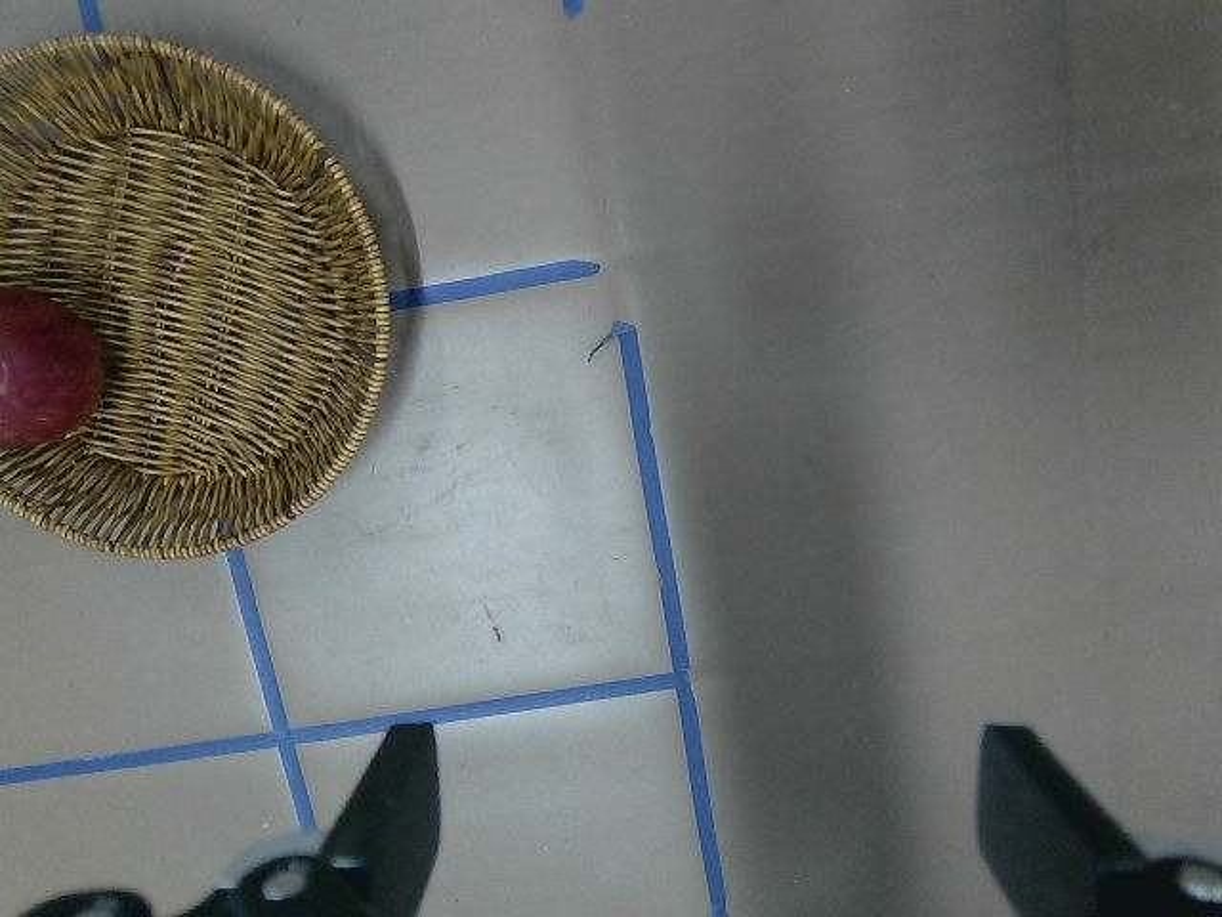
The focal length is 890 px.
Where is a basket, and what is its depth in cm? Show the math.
Location: (176, 205)
Opposite edges: (194, 52), (194, 554)
Span in the image = 554 - 52 = 502 px
True span ~ 24.1 cm
Depth = focal length * true span / span in the image = 890 * 24.1 / 502 = 42.7 cm
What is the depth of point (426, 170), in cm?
44.2
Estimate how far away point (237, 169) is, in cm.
43.6
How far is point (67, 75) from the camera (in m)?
0.411
